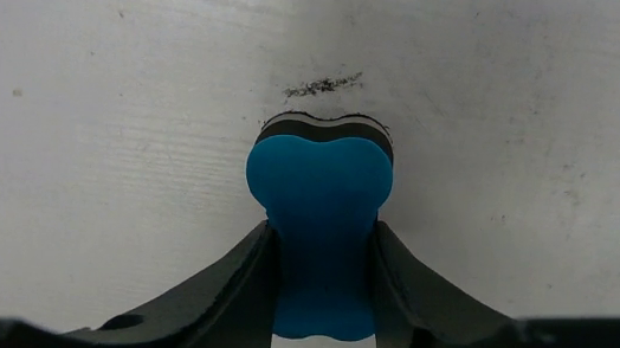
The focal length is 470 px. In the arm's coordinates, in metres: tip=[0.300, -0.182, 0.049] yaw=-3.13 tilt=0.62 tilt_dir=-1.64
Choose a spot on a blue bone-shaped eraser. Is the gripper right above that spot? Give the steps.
Blue bone-shaped eraser: pixel (321, 199)
Where the gripper would land: (326, 231)
Offset right in the image ≈ -0.002 m
Offset up in the image ≈ 0.016 m
Image right, in the arm's axes = (cos(yaw), sin(yaw)) = (cos(-3.13), sin(-3.13)) = (-1.000, -0.012)
Image up, in the arm's axes = (-sin(yaw), cos(yaw)) = (0.012, -1.000)
Move = offset right × image right + offset up × image up = -0.002 × (-1.000, -0.012) + 0.016 × (0.012, -1.000) = (0.002, -0.016) m
New position = tip + move = (0.300, -0.182) + (0.002, -0.016) = (0.302, -0.198) m
Distance to move = √(0.002² + (-0.016)²) = 0.016 m
Lined up (within 0.02 m)? 0.016 < 0.02, so yes
